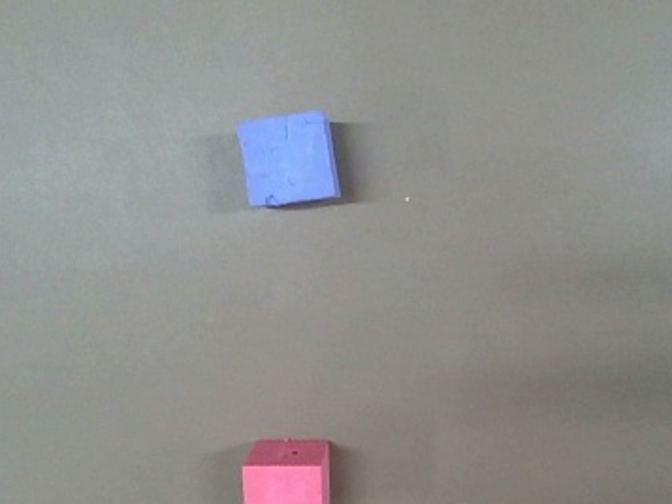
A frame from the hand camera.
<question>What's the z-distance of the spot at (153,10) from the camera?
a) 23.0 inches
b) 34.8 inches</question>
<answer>a) 23.0 inches</answer>
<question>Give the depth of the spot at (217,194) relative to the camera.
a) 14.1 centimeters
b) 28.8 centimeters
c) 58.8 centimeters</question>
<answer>c) 58.8 centimeters</answer>
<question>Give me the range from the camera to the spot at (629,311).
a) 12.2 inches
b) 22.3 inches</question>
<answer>b) 22.3 inches</answer>
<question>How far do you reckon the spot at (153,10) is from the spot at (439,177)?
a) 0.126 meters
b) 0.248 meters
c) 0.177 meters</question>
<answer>b) 0.248 meters</answer>
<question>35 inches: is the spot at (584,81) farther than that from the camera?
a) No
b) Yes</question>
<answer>a) No</answer>
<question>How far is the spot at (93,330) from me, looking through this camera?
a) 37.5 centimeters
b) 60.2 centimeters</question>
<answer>b) 60.2 centimeters</answer>
